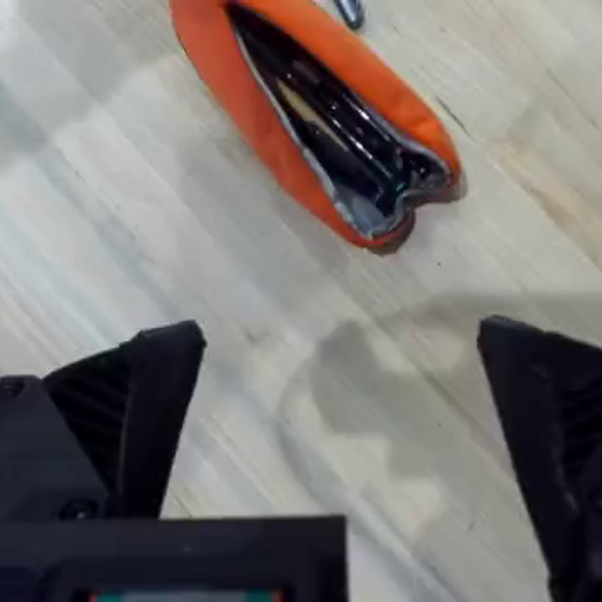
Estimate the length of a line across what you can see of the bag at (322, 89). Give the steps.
Actual size: about 9.4 cm
Edge pixels: (258, 155), (366, 46)
Size in the image = sqrt((366 - 258)^2 + (155 - 46)^2) = 153 px
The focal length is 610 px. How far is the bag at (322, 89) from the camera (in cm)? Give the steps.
Depth = focal length * actual size / size in the image = 610 * 9.4 / 153 = 37.5 cm
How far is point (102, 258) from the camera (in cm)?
45.9
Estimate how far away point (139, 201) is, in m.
0.454
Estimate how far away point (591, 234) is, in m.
0.408
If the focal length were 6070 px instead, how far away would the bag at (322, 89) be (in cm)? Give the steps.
Depth = focal length * actual size / size in the image = 6070 * 9.4 / 153 = 372.9 cm
